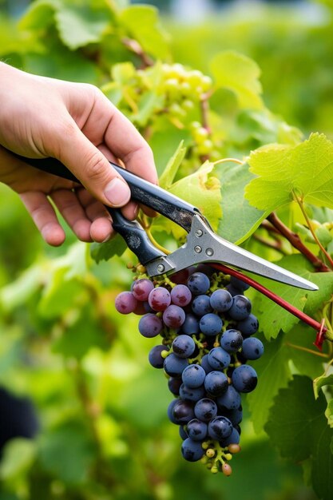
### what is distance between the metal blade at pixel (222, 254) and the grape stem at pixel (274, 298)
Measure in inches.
1.8

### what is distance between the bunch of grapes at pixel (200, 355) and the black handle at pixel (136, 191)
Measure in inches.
5.0

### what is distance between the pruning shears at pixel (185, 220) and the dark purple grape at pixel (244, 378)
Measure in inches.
4.4

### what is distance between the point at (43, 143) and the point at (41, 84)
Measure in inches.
1.7

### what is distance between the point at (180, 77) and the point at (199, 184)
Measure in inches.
8.6

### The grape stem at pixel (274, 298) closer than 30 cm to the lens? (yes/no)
no

